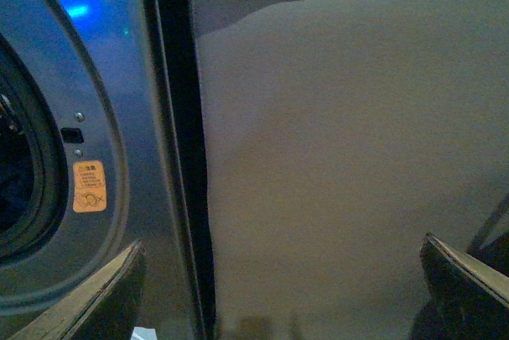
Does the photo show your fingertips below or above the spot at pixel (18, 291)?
above
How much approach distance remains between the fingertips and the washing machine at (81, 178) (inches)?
about 7.8in
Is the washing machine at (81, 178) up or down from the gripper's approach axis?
down
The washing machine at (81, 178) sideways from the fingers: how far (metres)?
left by 0.170m
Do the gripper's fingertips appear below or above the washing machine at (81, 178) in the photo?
below
